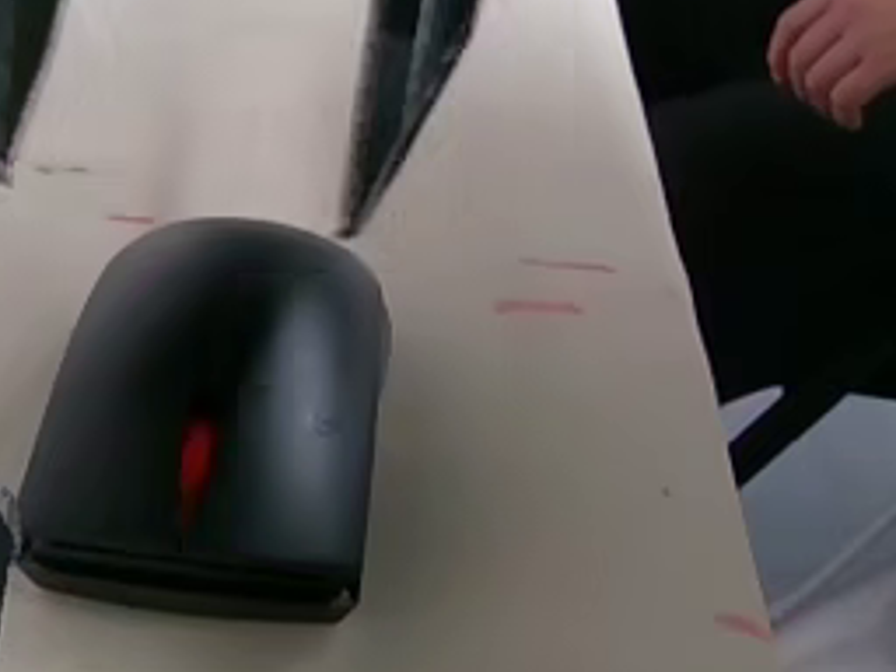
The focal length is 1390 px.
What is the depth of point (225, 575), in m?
0.218
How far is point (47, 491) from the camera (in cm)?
22.7
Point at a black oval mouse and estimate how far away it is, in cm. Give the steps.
Pixel: (197, 481)
Edges: (51, 396), (371, 435)
Size in the image = √((371 - 51)² + (435 - 396)²) = 322 px
True size ≈ 5.6 cm
Distance from the camera = focal length · true size / size in the image = 1390 · 5.6 / 322 = 24.2 cm
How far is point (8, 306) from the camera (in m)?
0.293
